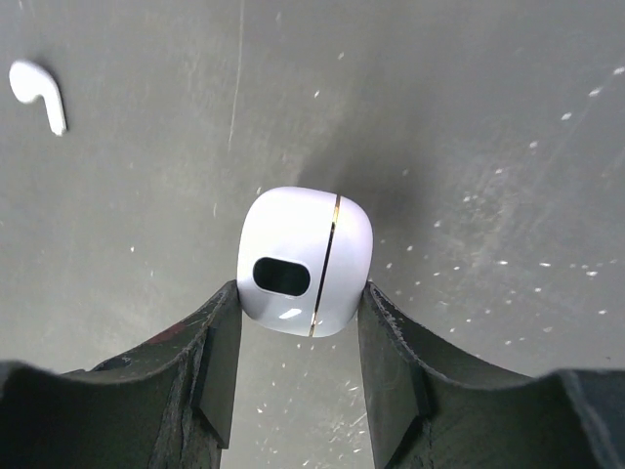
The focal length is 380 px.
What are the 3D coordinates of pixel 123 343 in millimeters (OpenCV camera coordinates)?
(-109, 61, 220)

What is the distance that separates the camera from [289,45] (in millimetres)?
148

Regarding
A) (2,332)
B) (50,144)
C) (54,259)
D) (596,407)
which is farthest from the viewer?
(2,332)

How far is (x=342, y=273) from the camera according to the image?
4.85 inches

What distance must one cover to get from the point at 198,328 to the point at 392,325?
49mm

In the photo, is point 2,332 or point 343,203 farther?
point 2,332

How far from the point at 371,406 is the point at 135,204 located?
0.472 feet

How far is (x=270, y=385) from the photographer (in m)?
0.205

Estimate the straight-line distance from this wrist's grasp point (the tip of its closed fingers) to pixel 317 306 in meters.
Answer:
0.023

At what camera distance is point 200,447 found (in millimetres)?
84

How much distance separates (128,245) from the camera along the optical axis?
19.7cm

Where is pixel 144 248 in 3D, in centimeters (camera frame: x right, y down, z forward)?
(-8.6, 0.6, 19.5)

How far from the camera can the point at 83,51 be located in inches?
6.61

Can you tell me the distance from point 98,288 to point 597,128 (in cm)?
24.2

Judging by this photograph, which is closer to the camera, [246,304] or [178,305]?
[246,304]

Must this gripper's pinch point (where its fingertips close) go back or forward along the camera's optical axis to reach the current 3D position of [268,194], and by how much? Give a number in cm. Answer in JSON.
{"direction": "back", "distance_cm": 2.0}

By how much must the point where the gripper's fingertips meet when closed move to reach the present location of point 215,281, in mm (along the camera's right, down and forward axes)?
(-45, 2, 43)

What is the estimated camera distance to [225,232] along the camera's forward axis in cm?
18.1

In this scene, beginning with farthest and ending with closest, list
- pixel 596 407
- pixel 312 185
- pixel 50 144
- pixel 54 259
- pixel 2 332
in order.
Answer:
1. pixel 2 332
2. pixel 54 259
3. pixel 50 144
4. pixel 312 185
5. pixel 596 407

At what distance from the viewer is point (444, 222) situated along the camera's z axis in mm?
156

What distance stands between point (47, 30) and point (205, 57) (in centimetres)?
7.7

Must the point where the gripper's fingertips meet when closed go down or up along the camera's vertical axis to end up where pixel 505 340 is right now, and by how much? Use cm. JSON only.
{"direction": "down", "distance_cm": 2.5}

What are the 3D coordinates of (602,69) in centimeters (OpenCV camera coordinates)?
(9.8, -5.7, 12.8)

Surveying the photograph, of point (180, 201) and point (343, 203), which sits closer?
point (343, 203)

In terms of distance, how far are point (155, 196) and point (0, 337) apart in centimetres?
16.2

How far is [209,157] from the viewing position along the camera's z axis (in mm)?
171

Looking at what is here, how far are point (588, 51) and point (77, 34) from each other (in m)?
0.201
